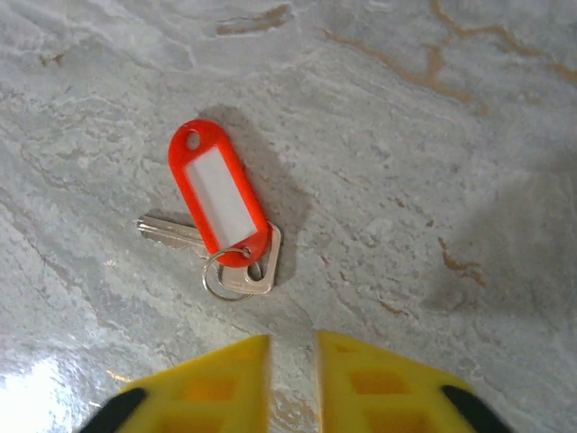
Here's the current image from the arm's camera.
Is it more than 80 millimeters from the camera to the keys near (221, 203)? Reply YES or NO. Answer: YES
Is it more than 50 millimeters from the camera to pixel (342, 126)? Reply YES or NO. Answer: YES
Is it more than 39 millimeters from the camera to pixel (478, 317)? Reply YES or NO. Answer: YES
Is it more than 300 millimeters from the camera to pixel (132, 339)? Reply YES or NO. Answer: NO
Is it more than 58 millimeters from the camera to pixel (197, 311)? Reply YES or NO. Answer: YES
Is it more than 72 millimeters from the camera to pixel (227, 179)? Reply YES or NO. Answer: YES
